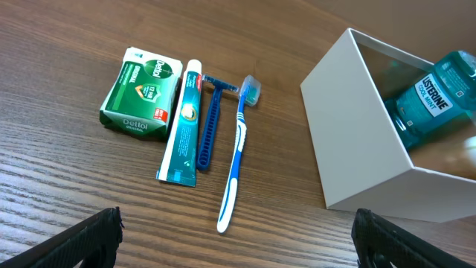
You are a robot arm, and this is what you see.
What's the camera's distance to the Dettol soap box? Tell me briefly.
Approximately 20.5 cm.
Let me know whether the Dettol soap box exceeds 2 cm in width.
yep
Where along the depth axis is the translucent teal bottle, counting from the camera? Answer in a sentence.
That's 30.2 cm.
